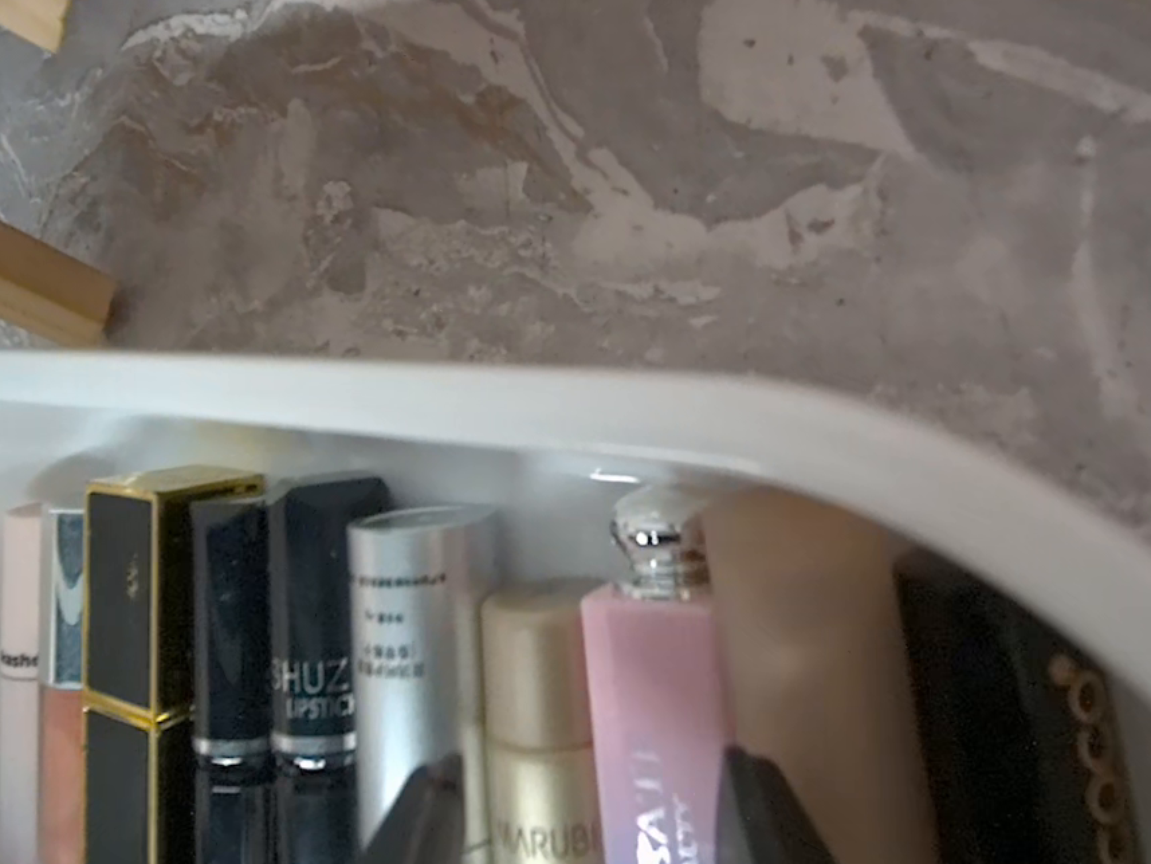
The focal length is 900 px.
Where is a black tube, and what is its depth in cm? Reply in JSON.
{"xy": [1049, 765], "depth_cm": 8.9}
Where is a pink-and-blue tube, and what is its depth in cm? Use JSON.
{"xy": [645, 709], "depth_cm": 10.8}
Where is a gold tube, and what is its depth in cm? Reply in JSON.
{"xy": [543, 737], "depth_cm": 11.7}
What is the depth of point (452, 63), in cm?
15.7
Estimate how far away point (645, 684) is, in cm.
10.8
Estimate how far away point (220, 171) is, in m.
0.189
